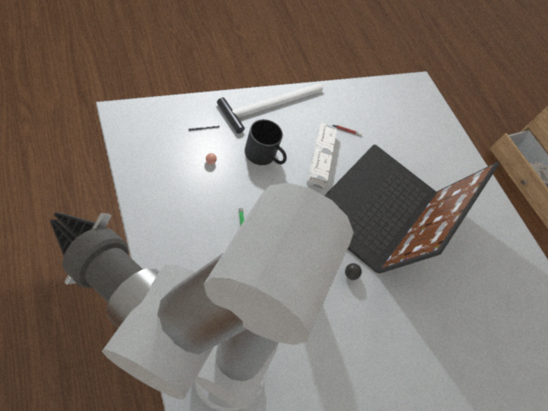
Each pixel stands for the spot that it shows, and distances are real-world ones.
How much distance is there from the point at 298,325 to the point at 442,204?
840mm

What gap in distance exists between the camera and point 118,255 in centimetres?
57.0

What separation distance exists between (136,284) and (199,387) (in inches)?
15.39

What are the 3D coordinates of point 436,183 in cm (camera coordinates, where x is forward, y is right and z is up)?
(126.9, 46.8, 6.4)

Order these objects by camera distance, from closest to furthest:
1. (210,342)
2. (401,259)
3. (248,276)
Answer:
(248,276), (210,342), (401,259)

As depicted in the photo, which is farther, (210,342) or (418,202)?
(418,202)

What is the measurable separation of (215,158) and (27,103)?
1185mm

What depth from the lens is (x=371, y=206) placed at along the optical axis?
1160 millimetres

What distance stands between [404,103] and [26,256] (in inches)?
53.85

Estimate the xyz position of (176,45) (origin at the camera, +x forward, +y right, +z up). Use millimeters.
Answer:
(2219, -483, 794)

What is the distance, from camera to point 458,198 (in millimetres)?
1059

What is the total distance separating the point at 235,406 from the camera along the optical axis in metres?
0.826

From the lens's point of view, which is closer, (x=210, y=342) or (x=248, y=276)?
(x=248, y=276)

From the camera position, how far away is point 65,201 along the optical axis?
5.512ft

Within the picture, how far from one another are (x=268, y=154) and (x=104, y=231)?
0.598m

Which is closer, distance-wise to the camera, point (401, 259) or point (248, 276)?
point (248, 276)

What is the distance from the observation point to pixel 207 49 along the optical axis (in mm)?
2252

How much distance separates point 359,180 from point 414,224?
18.5cm

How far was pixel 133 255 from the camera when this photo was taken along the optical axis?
96.5 centimetres

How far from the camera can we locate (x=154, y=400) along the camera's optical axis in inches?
55.56

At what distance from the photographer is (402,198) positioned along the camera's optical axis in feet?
3.924

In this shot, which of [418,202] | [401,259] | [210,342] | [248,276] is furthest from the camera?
[418,202]

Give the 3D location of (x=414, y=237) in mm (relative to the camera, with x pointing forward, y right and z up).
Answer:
(1064, 339, -78)
